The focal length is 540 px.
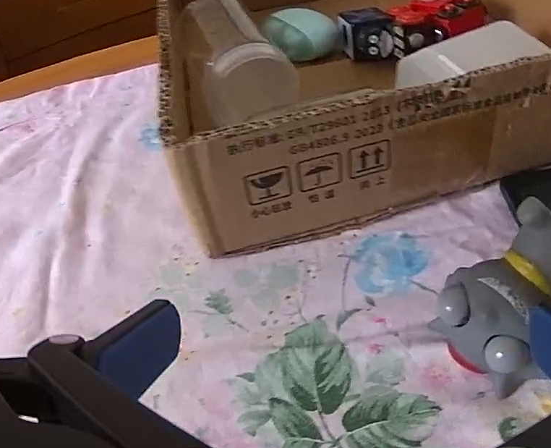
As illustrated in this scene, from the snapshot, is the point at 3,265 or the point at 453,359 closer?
the point at 453,359

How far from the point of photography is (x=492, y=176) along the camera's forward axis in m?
0.273

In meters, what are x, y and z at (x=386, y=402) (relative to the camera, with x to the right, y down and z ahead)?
(0.044, 0.074, 0.212)

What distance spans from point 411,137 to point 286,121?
0.062 meters

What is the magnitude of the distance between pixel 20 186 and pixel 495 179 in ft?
0.961

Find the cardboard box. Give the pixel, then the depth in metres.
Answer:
(398, 155), 0.245 metres

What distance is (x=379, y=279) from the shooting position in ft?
0.822

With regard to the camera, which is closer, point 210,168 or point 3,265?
point 210,168

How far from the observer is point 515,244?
0.196m

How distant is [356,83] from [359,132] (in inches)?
4.27

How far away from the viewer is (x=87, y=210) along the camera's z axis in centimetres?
30.6

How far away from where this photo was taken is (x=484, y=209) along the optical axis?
0.887 feet

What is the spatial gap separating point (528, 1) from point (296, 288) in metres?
0.257

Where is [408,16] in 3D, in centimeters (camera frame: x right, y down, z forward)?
(8.3, -13.3, 31.9)

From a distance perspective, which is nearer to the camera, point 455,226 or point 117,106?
point 455,226

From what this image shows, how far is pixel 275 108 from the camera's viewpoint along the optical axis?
0.294 meters

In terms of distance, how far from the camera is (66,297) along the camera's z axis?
26.6 cm

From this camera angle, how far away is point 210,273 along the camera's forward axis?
0.267 m
